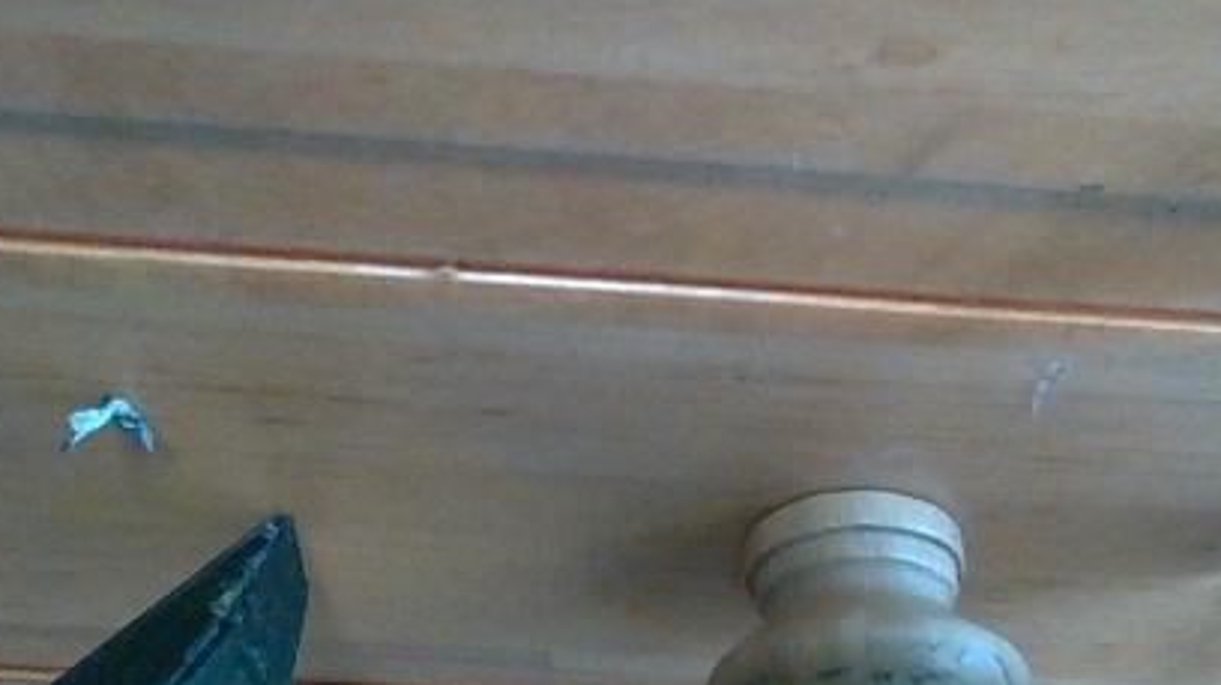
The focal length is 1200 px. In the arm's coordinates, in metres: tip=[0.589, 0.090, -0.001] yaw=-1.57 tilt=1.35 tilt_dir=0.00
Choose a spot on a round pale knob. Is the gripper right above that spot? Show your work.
Round pale knob: pixel (869, 659)
Going straight down, the gripper lands at: (769, 541)
Error right in the image: about 0.006 m
Error up in the image: about -0.015 m
Image right, in the arm's axes = (cos(yaw), sin(yaw)) = (cos(-1.57), sin(-1.57)) = (0.001, -1.000)
Image up, in the arm's axes = (-sin(yaw), cos(yaw)) = (1.000, 0.001)
Move = error right * image right + error up * image up = 0.006 * (0.001, -1.000) + (-0.015) * (1.000, 0.001) = (-0.015, -0.006) m
Target = tip + move = (0.589, 0.090) + (-0.015, -0.006) = (0.574, 0.084) m
Length of the move = sqrt((-0.015)^2 + (-0.006)^2) = 0.016 m
Lined up (within 0.02 m)? 0.016 < 0.02, so yes
